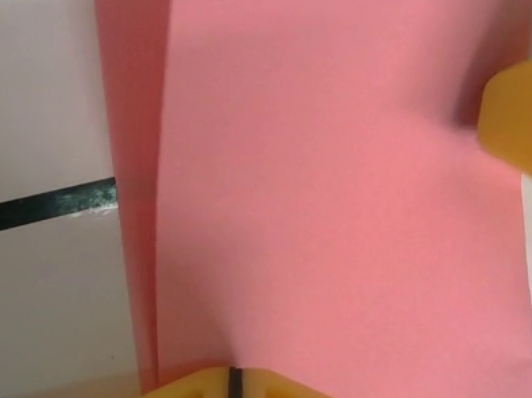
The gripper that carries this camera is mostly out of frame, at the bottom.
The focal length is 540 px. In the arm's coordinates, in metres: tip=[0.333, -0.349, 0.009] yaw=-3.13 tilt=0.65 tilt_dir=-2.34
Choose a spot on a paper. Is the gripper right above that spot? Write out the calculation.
Paper: pixel (339, 248)
Spot straight below the gripper: (229, 392)
Error right in the image ≈ 0.023 m
Error up in the image ≈ 0.025 m
Image right, in the arm's axes = (cos(yaw), sin(yaw)) = (cos(-3.13), sin(-3.13)) = (-1.000, -0.012)
Image up, in the arm's axes = (-sin(yaw), cos(yaw)) = (0.012, -1.000)
Move = error right · image right + error up · image up = 0.023 · (-1.000, -0.012) + 0.025 · (0.012, -1.000) = (-0.023, -0.025) m
Goal = tip + move = (0.333, -0.349) + (-0.023, -0.025) = (0.310, -0.374) m
Length of the move = √((-0.023)² + (-0.025)²) = 0.034 m
Lined up (within 0.02 m)? 0.034 ≥ 0.02, so no
